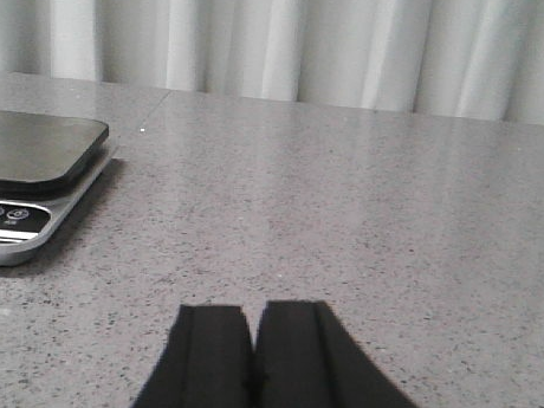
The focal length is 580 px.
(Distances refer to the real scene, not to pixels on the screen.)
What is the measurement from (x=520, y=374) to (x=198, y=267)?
0.582 feet

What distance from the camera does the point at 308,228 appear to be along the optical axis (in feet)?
1.366

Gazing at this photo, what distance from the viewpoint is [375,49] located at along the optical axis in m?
0.767

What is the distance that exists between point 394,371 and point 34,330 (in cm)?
17.1

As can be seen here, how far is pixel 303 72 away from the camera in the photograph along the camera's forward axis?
787mm

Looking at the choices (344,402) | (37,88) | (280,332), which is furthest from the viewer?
(37,88)

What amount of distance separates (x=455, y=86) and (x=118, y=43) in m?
0.457

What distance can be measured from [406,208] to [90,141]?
9.90 inches

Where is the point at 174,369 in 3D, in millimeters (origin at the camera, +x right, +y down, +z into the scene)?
(-17, 28, 99)

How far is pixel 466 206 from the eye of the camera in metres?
0.492

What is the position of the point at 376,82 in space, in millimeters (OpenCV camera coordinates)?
(139, -162, 783)

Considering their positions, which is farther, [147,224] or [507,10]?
[507,10]

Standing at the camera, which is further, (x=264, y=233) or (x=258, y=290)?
(x=264, y=233)

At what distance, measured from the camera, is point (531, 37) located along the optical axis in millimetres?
771

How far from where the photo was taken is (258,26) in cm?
76.3

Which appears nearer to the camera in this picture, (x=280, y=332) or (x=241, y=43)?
(x=280, y=332)

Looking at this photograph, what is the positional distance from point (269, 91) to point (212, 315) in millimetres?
692

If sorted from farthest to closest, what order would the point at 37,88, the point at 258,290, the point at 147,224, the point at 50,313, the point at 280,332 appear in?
the point at 37,88
the point at 147,224
the point at 258,290
the point at 50,313
the point at 280,332

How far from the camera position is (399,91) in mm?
787

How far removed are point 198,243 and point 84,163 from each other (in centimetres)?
10.2

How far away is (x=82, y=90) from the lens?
0.723 meters

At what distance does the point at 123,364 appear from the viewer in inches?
10.22

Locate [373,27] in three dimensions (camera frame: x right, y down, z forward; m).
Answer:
(0.131, -0.229, 0.763)
